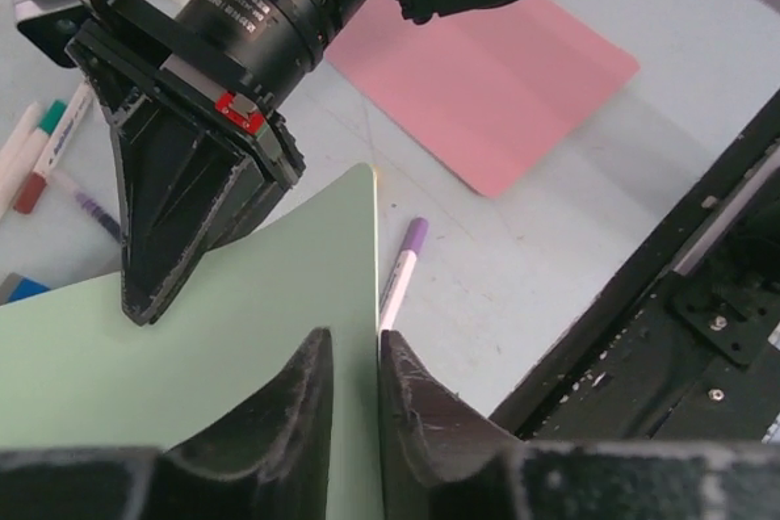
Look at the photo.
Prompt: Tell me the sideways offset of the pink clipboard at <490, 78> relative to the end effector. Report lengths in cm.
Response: Right 11.8 cm

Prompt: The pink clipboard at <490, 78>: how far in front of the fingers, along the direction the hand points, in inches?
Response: About 14.5 in

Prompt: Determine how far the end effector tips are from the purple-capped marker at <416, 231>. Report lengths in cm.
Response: About 28.5 cm

